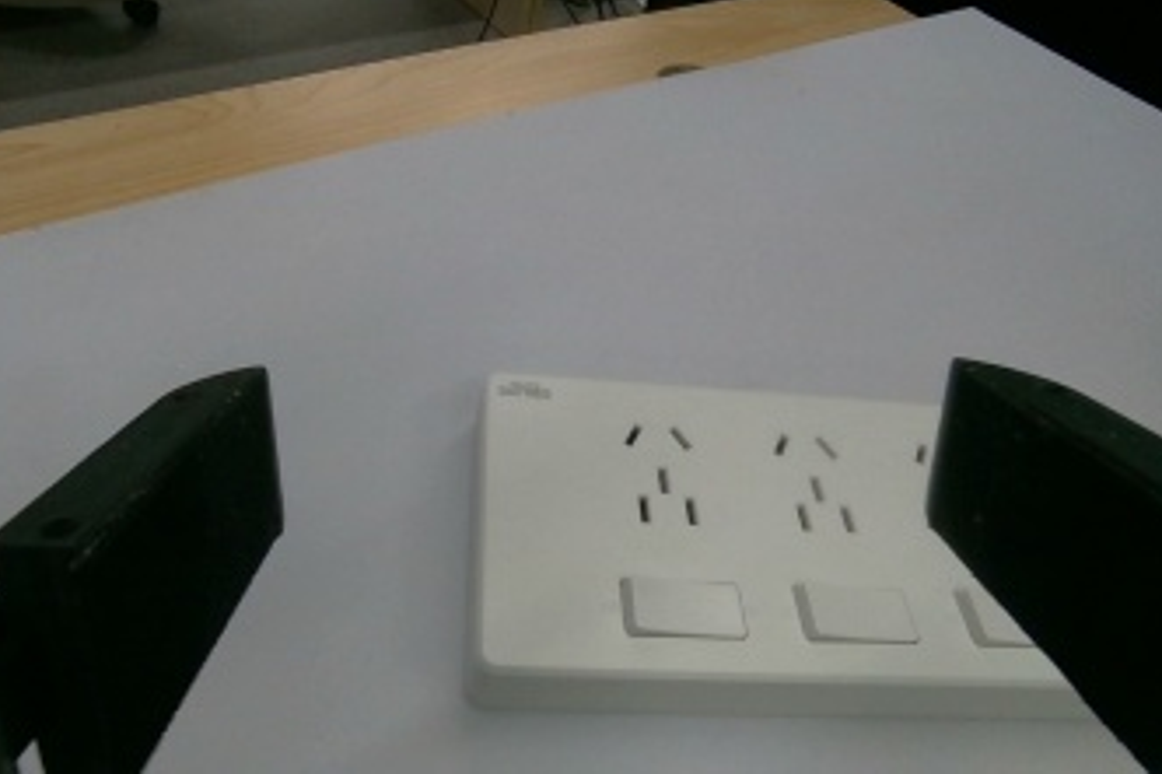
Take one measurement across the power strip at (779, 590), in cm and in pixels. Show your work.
Actual size ~ 8.8 cm
Endpoints: (774, 712), (789, 397)
Apparent size = sqrt((789 - 774)**2 + (712 - 397)**2) = 315 px
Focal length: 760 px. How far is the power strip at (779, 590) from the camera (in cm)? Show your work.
Distance = focal length * actual size / apparent size = 760 * 8.8 / 315 = 21.2 cm
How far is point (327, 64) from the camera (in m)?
1.510
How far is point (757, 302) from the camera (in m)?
0.296
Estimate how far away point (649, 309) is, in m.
0.284
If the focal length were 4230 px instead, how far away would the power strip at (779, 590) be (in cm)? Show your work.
Distance = focal length * actual size / apparent size = 4230 * 8.8 / 315 = 118.2 cm
